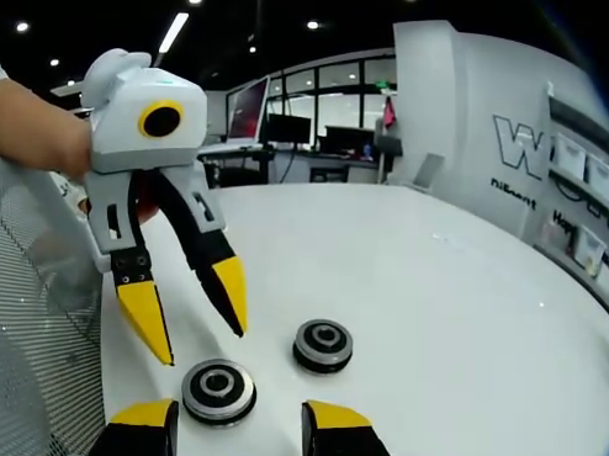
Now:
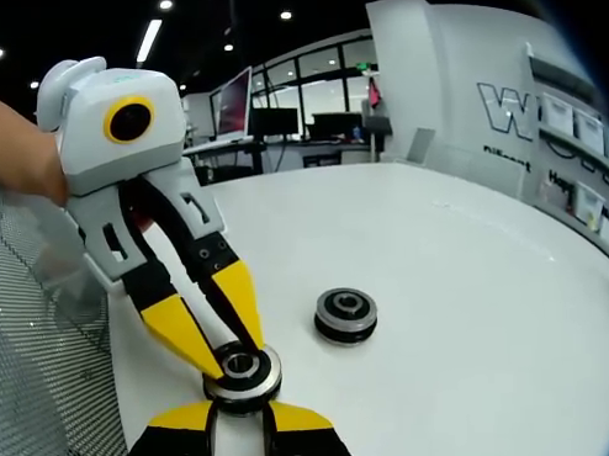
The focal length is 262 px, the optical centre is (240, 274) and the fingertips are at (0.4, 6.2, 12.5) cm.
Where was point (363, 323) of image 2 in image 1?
[337, 356]
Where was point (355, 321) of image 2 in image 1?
[331, 354]
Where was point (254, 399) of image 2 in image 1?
[226, 418]
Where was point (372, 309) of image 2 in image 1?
[349, 344]
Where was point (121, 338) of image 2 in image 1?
[111, 327]
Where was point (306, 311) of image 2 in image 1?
[286, 335]
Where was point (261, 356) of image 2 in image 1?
[237, 378]
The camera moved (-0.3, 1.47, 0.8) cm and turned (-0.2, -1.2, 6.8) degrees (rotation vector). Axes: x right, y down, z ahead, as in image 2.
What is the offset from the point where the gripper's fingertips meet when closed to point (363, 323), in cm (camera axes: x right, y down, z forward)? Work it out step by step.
In image 1: (337, 356)
Lens distortion: too large to triangulate
Depth by eye ≈ 14.5 cm
Right of the camera ≈ 7.5 cm
Down from the camera ≈ 3.0 cm
From the fingertips = (right, down, depth) − fingertips = (7.5, 3.0, 14.5) − (0.4, 6.2, 12.5) = (7.1, -3.2, 2.0) cm
Between the fingers? no
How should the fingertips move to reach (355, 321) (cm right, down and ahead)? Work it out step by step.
In image 1: (331, 354)
Lens distortion: too large to triangulate
Depth by eye ≈ 14.7 cm
Right of the camera ≈ 7.1 cm
Down from the camera ≈ 2.8 cm
From the fingertips = (right, down, depth) − fingertips = (7.1, 2.8, 14.7) − (0.4, 6.2, 12.5) = (6.7, -3.4, 2.2) cm
Between the fingers? no
